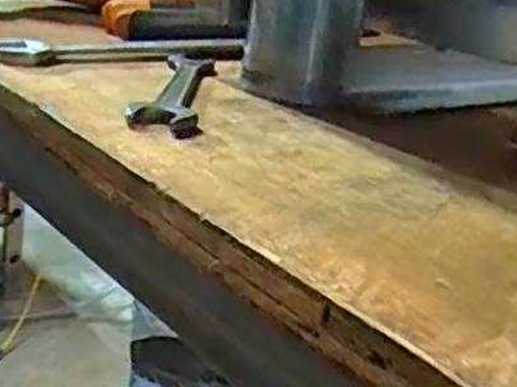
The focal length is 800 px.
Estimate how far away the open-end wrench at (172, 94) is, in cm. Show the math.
Edges: (198, 59), (175, 138)
Real span across the line of sight: about 3.7 cm
Apparent span = sqrt((198 - 175)^2 + (138 - 59)^2) = 82 px
Depth = focal length * real span / apparent span = 800 * 3.7 / 82 = 36.1 cm
